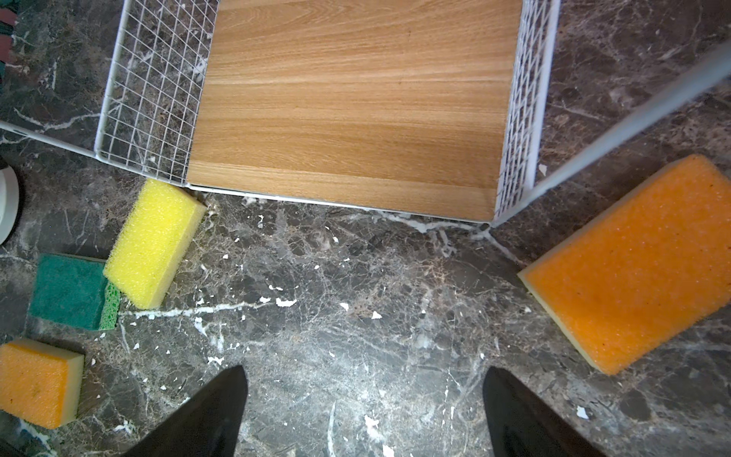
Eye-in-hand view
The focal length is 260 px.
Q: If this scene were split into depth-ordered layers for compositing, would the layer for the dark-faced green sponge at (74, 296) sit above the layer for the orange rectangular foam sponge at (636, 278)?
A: no
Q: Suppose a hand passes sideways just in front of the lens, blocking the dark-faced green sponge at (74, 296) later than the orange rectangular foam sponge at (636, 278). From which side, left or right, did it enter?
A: right
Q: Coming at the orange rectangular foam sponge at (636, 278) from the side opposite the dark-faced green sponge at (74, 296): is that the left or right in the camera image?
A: right
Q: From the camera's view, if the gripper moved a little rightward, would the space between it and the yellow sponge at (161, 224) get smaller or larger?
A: larger
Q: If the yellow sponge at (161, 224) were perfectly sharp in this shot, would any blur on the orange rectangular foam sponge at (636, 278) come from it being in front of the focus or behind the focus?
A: in front of the focus
